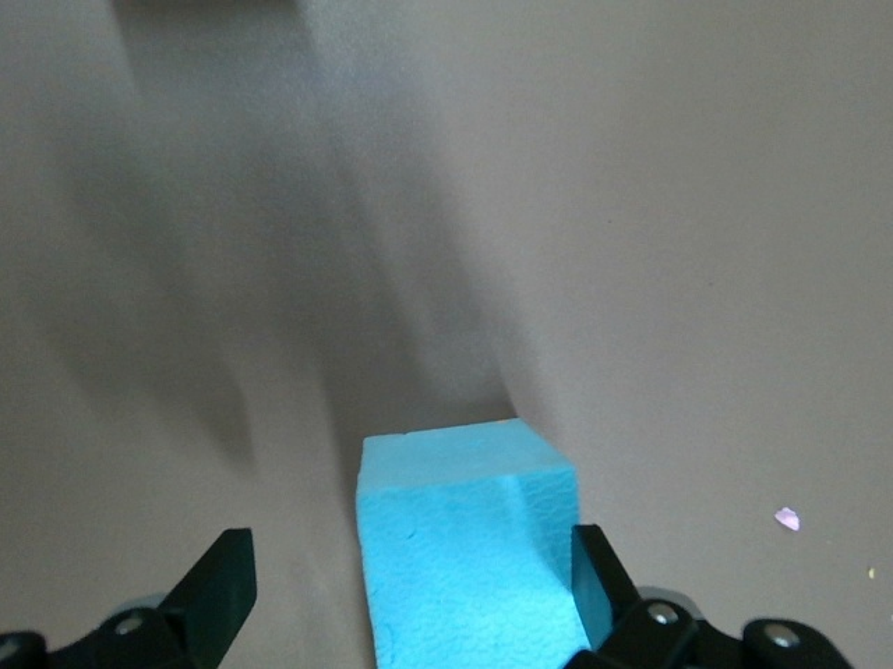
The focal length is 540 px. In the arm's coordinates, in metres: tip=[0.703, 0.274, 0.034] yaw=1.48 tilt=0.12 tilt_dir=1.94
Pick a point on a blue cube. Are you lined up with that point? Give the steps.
Blue cube: pixel (468, 551)
Going straight down, the gripper lands at: (414, 533)
Offset right in the image ≈ 0.012 m
Offset up in the image ≈ 0.006 m (measured in the arm's xy plane; from this camera angle, the point appears below the landing spot)
Image right, in the arm's axes = (cos(yaw), sin(yaw)) = (cos(1.48), sin(1.48)) = (0.091, 0.996)
Image up, in the arm's axes = (-sin(yaw), cos(yaw)) = (-0.996, 0.091)
Move = offset right × image right + offset up × image up = 0.012 × (0.091, 0.996) + 0.006 × (-0.996, 0.091) = (-0.005, 0.012) m
New position = tip + move = (0.703, 0.274) + (-0.005, 0.012) = (0.698, 0.286) m
Length of the move = √((-0.005)² + 0.012²) = 0.013 m
Lined up (within 0.02 m)? 0.013 < 0.02, so yes
